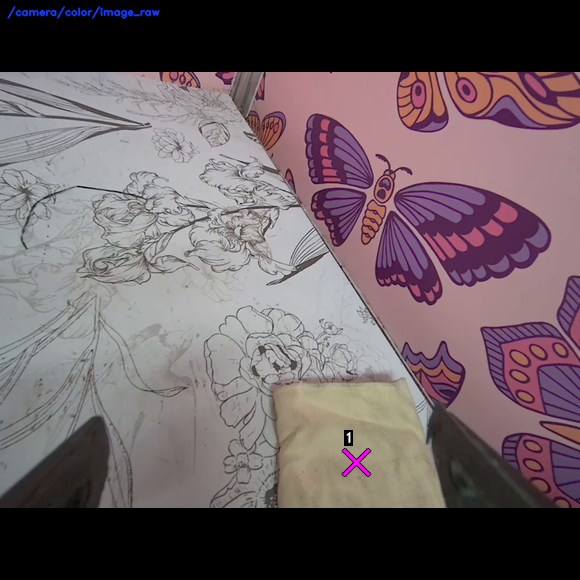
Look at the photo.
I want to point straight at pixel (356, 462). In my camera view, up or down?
In the camera picture, the jaws need to travel toward pixel (356, 462) by going down.
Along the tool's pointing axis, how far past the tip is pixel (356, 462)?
Along the gripper's pointing direction, pixel (356, 462) lies ahead of the fingertips by 3.2 inches.
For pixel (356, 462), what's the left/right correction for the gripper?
Centering the tool tip on pixel (356, 462) calls for a sideways translation of 2.4 inches to the right.
